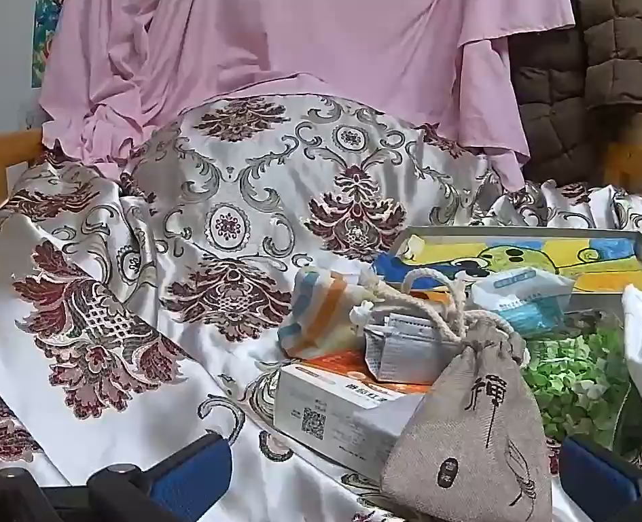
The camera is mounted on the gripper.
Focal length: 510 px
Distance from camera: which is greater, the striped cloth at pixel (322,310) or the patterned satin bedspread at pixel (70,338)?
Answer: The striped cloth
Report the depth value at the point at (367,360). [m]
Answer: 0.335 meters
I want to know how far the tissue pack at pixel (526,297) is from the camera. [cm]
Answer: 34.8 centimeters
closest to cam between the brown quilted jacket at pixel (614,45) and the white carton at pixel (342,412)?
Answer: The white carton
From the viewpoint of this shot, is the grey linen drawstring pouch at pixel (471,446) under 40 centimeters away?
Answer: Yes
